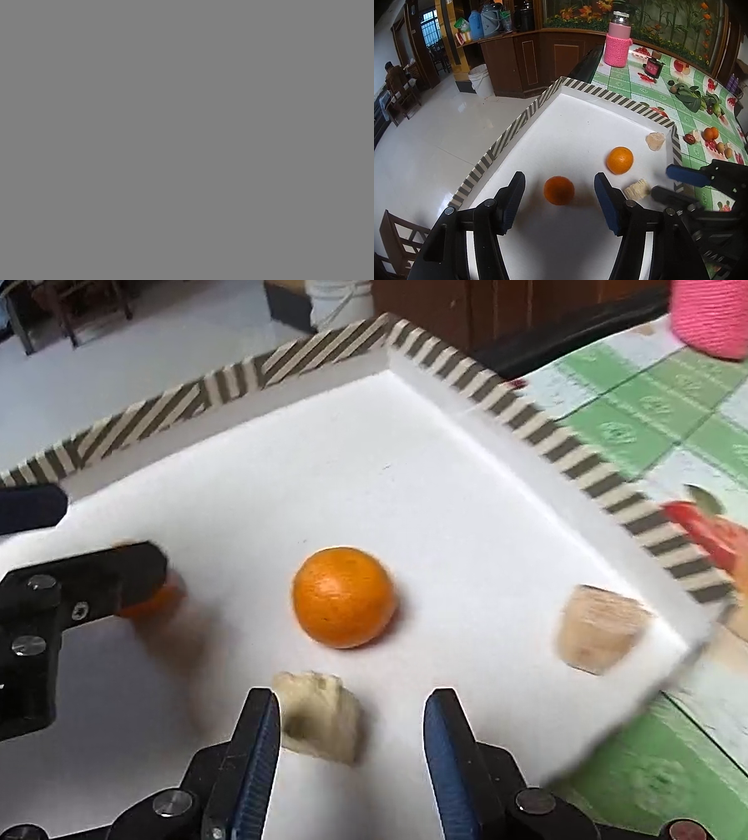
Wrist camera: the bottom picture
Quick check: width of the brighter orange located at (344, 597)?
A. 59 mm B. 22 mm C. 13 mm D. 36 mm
D.

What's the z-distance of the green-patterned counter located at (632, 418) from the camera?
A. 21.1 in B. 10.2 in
B.

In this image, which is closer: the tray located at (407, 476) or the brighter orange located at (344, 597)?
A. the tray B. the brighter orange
B.

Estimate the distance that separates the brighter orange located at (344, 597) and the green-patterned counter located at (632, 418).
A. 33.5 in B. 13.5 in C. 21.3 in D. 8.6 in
D.

